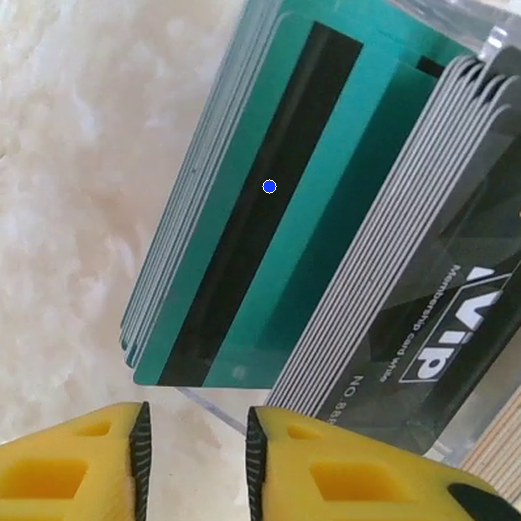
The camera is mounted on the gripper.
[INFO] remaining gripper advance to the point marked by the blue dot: 2.9 cm
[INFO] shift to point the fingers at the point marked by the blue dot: 1.4 cm to the right, 3.7 cm up
